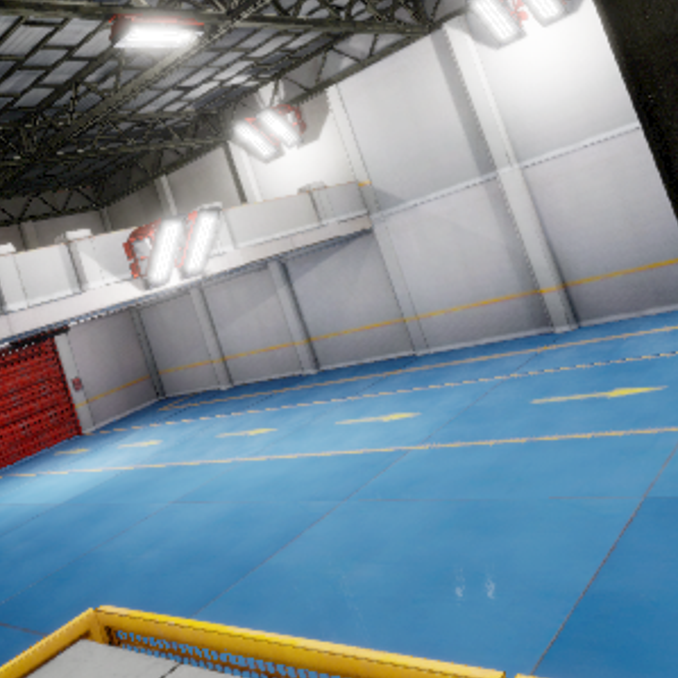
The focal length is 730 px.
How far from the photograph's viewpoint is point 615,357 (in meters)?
15.0

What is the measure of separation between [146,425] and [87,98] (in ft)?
35.8

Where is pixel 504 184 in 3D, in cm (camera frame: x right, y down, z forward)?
(384, -388, 1840)

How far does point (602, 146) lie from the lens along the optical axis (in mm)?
17225

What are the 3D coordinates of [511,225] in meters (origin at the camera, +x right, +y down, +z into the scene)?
(4.05, -2.95, 18.86)

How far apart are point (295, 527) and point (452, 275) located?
432 inches

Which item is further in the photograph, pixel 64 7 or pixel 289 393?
pixel 289 393

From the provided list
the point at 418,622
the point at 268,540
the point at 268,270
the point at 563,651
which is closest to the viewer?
the point at 563,651

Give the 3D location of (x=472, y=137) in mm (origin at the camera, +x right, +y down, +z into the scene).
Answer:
(3206, -5176, 18666)

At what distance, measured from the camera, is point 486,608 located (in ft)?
24.2

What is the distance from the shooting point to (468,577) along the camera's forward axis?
26.4 ft

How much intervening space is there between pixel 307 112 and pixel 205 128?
4.14 metres

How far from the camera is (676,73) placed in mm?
2309

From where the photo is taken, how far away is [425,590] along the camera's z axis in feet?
26.2

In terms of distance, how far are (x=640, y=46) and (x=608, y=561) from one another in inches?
246

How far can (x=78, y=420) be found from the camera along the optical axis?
2542 centimetres

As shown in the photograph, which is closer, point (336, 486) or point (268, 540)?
point (268, 540)

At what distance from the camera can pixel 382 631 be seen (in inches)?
292

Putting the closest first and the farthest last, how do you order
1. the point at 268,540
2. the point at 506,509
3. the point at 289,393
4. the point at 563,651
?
the point at 563,651 → the point at 506,509 → the point at 268,540 → the point at 289,393

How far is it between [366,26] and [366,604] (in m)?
12.6

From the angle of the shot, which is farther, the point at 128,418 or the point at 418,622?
the point at 128,418

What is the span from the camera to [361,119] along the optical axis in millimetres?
20143

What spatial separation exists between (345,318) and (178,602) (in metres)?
14.2
